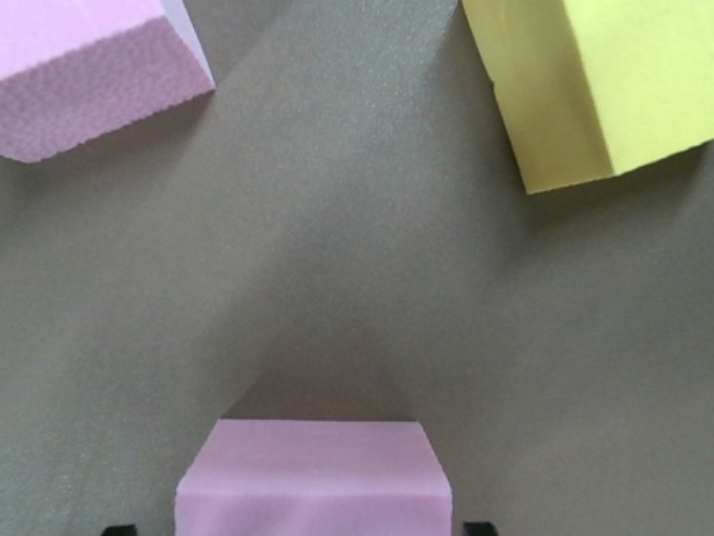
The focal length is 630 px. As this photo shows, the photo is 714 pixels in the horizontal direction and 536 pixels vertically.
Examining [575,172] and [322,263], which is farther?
[322,263]

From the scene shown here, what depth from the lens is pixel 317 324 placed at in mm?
190

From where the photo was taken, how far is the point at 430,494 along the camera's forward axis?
13.8 centimetres

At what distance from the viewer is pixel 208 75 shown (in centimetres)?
17.6

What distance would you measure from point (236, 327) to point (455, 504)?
3.45 inches

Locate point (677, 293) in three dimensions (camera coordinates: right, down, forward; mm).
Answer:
(98, 8, 194)

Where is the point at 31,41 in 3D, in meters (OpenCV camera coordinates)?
(-0.066, -0.046, 0.129)

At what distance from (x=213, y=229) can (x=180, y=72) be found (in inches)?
1.81

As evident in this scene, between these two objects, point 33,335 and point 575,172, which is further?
point 33,335

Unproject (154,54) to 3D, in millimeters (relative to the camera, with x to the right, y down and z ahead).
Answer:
(-47, -49, 147)

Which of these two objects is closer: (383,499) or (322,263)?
(383,499)

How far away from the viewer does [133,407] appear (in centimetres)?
18.9

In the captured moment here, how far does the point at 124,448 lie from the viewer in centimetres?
18.9

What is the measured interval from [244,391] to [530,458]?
9.1 centimetres

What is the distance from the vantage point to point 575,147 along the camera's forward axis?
0.479 feet

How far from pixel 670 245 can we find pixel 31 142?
0.185 m

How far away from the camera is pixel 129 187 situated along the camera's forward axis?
0.613 ft

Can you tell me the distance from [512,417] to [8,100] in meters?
0.159

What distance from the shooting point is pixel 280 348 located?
19.0 cm

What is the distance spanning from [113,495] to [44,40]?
0.434 feet

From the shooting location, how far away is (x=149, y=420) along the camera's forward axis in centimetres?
18.9
